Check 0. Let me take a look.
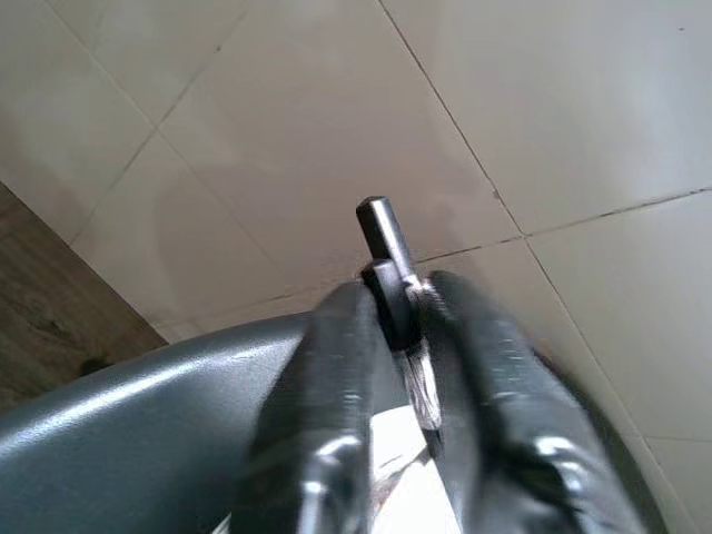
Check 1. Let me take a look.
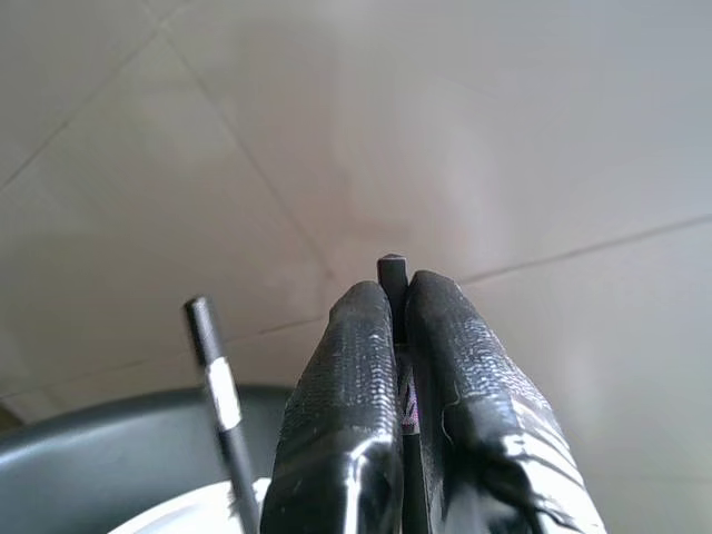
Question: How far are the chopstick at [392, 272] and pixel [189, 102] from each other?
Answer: The chopstick at [392, 272] and pixel [189, 102] are 0.206 m apart.

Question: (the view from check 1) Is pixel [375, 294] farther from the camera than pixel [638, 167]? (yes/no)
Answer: No

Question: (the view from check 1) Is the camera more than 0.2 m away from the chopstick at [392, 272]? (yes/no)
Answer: No

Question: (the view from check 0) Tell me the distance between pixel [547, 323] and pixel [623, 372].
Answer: The real-world distance between pixel [547, 323] and pixel [623, 372] is approximately 0.062 m.

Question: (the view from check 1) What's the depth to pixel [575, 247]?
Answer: In camera coordinates, pixel [575, 247] has a depth of 0.226 m.

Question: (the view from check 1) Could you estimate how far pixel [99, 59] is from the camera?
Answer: The distance between the camera and pixel [99, 59] comes out to 0.255 m.

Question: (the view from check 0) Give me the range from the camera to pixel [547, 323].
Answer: The estimated depth of pixel [547, 323] from the camera is 0.313 m.

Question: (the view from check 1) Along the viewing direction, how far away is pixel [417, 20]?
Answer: Measured from the camera, pixel [417, 20] is 0.185 m away.

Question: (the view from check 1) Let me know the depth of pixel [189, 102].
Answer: The z-distance from the camera to pixel [189, 102] is 0.253 m.

